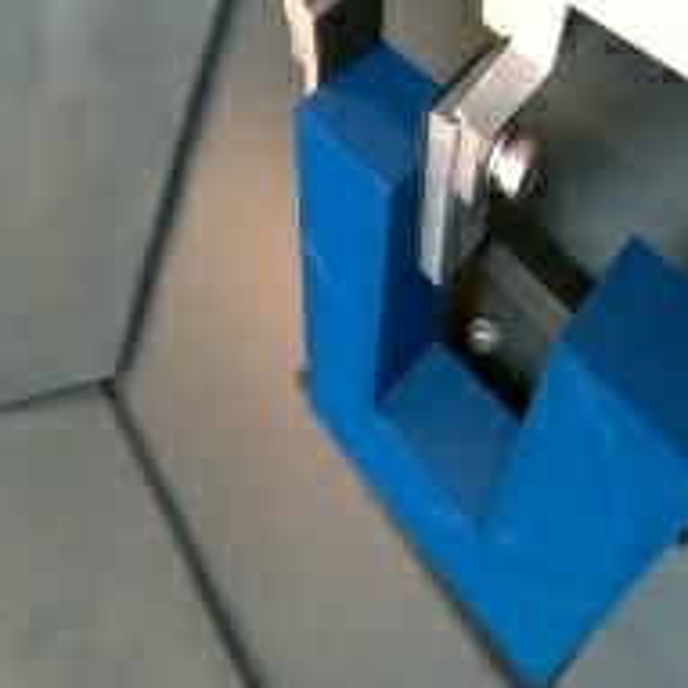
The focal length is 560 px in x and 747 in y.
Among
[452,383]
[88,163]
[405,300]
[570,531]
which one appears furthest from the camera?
[88,163]

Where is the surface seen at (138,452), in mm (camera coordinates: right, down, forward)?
(-132, 52, 369)

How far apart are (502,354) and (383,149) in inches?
3.85

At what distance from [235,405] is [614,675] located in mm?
200

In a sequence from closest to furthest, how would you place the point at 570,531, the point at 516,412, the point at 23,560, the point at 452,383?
the point at 570,531, the point at 452,383, the point at 516,412, the point at 23,560

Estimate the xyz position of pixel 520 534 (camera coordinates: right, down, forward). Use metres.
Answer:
(0.043, 0.035, 0.136)

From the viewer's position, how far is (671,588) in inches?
6.86

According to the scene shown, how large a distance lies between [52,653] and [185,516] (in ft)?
0.290

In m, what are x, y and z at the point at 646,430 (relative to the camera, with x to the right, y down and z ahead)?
(0.050, 0.011, 0.092)

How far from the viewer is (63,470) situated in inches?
14.49

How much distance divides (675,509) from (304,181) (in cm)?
9.5

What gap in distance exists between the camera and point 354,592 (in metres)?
0.260

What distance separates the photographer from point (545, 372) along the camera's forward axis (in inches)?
4.17

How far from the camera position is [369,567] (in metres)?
0.254

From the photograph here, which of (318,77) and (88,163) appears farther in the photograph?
(88,163)

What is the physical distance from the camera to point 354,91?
130mm

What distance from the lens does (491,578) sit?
0.156 meters

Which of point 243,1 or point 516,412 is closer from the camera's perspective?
point 516,412

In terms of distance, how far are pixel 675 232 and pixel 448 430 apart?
84 mm

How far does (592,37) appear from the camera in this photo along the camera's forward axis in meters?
0.178

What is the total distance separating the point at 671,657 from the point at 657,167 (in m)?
0.116

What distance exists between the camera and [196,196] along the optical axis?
31.8 cm

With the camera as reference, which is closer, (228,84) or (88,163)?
(228,84)
